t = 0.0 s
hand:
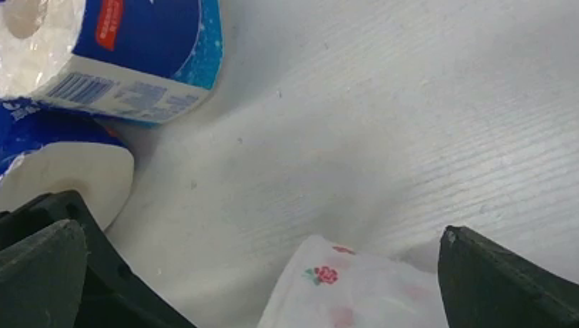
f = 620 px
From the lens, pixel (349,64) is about 34 centimeters away.
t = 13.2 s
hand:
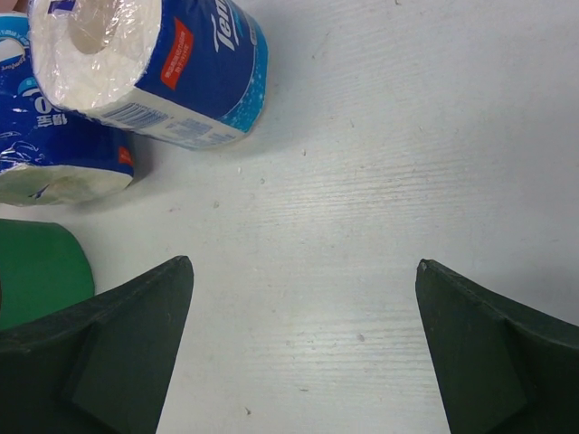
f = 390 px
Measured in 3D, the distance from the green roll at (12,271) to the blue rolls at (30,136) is 11 centimeters.
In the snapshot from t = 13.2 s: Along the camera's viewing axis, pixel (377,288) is 25 centimeters out.
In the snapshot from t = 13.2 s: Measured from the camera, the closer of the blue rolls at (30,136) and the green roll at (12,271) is the blue rolls.
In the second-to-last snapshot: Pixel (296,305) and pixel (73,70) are 16 centimeters apart.
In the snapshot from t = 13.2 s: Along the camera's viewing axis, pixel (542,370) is 7 centimeters out.
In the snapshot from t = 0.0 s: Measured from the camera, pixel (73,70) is 30 centimeters away.
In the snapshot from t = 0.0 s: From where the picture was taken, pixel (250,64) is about 37 centimeters away.
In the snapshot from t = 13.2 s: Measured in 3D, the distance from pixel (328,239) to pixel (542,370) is 20 centimeters.
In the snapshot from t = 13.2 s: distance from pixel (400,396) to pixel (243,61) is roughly 24 centimeters
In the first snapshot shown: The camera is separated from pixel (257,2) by 37 centimeters.
